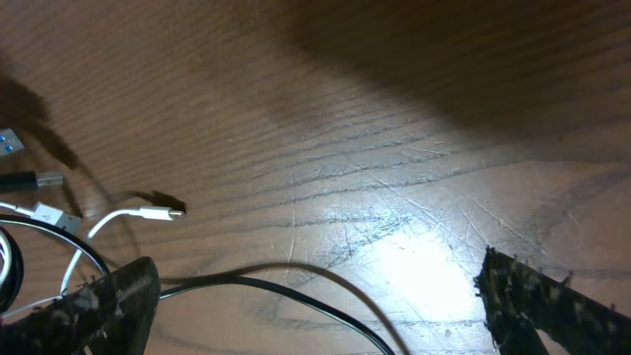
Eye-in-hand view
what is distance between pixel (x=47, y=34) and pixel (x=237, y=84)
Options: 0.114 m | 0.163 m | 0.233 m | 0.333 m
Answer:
0.114 m
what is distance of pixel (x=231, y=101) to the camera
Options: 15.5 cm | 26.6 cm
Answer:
15.5 cm
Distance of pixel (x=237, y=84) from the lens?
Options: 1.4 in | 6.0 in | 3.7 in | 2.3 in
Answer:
6.0 in
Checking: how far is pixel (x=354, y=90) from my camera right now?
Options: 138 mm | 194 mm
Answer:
138 mm
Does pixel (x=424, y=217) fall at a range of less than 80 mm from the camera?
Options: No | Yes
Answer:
No
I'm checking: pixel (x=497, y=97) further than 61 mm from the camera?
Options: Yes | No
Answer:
Yes
